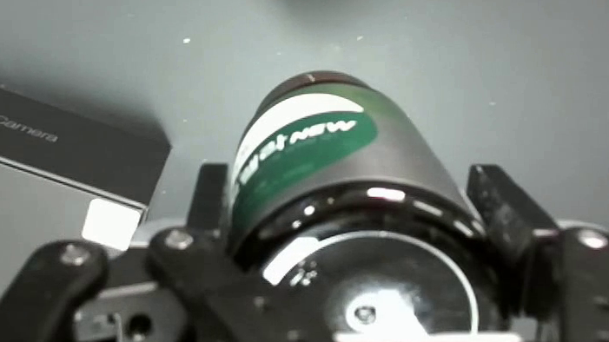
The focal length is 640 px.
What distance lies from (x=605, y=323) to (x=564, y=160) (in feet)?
1.09

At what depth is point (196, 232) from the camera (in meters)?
0.12

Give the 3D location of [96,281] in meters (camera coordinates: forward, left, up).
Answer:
(0.107, 0.035, -0.019)

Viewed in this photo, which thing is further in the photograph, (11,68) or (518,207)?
(11,68)

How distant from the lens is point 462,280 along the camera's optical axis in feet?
0.47

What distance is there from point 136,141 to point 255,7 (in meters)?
0.11

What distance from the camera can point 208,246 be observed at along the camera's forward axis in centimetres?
11.9

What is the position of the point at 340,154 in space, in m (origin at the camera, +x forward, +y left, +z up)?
(0.156, -0.008, 0.004)

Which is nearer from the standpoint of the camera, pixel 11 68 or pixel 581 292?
pixel 581 292

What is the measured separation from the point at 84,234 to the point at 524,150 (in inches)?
10.47

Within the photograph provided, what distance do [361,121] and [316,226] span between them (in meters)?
0.05

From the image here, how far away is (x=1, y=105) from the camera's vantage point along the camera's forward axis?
365mm

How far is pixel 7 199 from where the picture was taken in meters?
0.33

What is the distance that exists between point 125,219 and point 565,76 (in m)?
0.26

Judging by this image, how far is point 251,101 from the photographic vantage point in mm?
388

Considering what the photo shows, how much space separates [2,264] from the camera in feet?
1.16

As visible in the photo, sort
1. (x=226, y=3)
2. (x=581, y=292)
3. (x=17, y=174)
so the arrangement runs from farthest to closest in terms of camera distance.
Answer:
(x=226, y=3) > (x=17, y=174) > (x=581, y=292)

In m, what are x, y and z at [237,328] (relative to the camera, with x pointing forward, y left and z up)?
(0.092, 0.010, -0.022)

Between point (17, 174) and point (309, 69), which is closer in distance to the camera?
point (17, 174)

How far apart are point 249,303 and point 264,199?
0.06 metres

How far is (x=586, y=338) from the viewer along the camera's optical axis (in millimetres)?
95

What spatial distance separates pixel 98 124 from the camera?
38.9 cm

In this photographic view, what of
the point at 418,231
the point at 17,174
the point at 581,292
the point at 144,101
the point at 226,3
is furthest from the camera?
the point at 144,101
